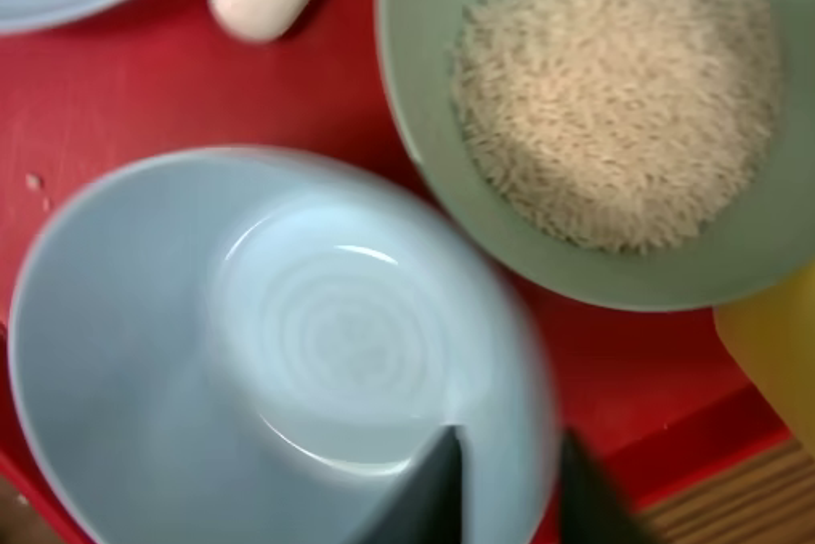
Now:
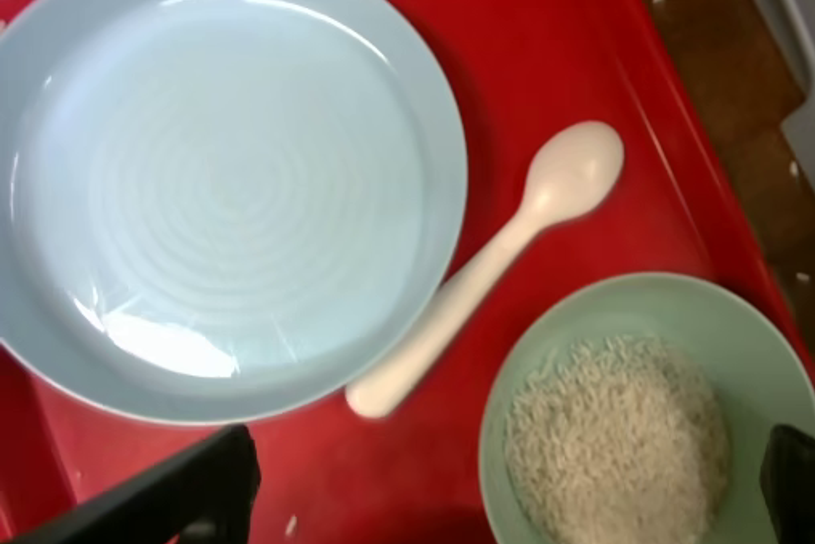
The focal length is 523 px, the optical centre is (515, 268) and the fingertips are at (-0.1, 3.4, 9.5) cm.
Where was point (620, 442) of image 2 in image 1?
[620, 73]
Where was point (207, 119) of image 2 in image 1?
out of view
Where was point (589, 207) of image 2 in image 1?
out of view
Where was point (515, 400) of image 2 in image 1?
[465, 23]
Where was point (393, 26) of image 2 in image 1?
out of view
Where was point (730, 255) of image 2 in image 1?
out of view
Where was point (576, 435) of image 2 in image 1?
[557, 67]
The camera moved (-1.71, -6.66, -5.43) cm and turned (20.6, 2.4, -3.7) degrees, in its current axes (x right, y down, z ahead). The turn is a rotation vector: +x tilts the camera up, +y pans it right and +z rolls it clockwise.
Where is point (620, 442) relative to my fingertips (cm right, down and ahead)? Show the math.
Match in image 1: (620, 73)
Lens distortion: small
With the camera's turn undone = (620, 73) rotated by (-20.6, -2.4, 3.7) degrees = (597, 276)
Parallax in y = 276 - 442 = -166 px
Pixels from centre = 276 - 268 = 8 px
Depth = (focal length · move down - pixels from centre · move ahead) / parallax = (523 · (-6.66) - 8 · (-5.43)) / (-166) = (-3483.18 - (-43.44)) / (-166) = -3439.74 / (-166) = 20.7 cm
Right of the camera = (x - centre x) · depth / focal length = (620 - 515) · 20.7 / 523 = 4.2 cm
Down from the camera = (y - centre y) · depth / focal length = (442 - 268) · 20.7 / 523 = 6.9 cm
From the fingertips = (right, down, depth) - fingertips = (4.2, 6.9, 20.7) - (-0.1, 3.4, 9.5) = (4.3, 3.5, 11.2) cm
If I closed now, would that point be between the fingertips? no
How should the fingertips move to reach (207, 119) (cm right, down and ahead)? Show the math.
Match in image 1: out of view, so can't triangulate
Depth by eye ≈ 21.1 cm
Right of the camera ≈ -12.6 cm
Down from the camera ≈ -6.1 cm
From the fingertips = (right, down, depth) - fingertips = (-12.6, -6.1, 21.1) - (-0.1, 3.4, 9.5) = (-12.5, -9.5, 11.6) cm
If I closed now, would that point be between the fingertips? no
